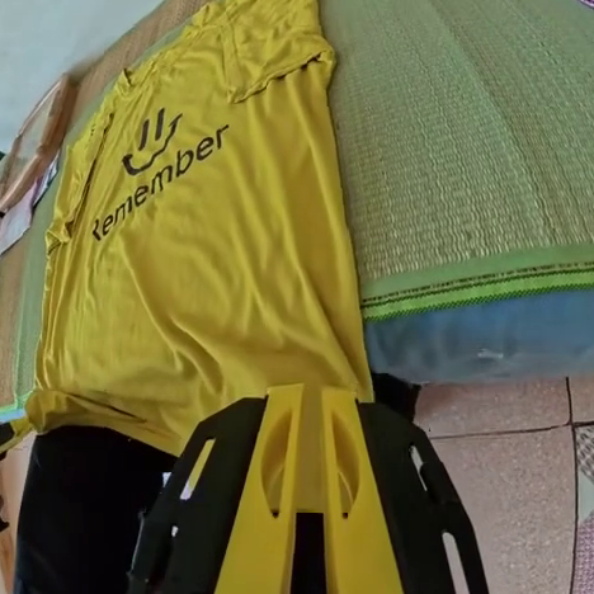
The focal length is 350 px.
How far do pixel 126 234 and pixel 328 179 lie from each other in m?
0.414

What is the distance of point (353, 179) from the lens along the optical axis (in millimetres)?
390

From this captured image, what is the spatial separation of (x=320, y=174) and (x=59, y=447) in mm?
662

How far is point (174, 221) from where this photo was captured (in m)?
0.546

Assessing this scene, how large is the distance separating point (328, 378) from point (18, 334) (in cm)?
102.7

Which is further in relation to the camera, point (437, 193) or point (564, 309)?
point (437, 193)

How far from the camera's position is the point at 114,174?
2.383ft

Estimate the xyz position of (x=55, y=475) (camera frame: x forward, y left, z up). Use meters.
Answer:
(0.527, 0.470, -0.302)

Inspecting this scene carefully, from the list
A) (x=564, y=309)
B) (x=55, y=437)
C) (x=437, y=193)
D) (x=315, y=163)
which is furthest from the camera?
(x=55, y=437)

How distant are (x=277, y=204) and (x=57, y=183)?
94.8 centimetres

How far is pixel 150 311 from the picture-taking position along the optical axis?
479 millimetres

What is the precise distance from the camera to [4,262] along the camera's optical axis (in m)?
1.145

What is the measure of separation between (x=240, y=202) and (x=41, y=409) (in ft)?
1.895

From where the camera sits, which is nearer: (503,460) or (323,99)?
(323,99)

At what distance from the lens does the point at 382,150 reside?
384 mm

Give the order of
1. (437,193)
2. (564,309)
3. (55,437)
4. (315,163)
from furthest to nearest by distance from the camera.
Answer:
(55,437)
(315,163)
(437,193)
(564,309)

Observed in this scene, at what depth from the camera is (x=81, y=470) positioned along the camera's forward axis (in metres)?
0.527

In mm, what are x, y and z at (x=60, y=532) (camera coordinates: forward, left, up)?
(457, 439, -382)

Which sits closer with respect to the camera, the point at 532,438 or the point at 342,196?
the point at 342,196

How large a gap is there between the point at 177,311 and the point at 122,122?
2.063 ft

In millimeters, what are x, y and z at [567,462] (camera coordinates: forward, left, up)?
(664, -689, -367)

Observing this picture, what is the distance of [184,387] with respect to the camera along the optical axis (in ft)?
1.494

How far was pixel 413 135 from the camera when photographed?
1.214 ft
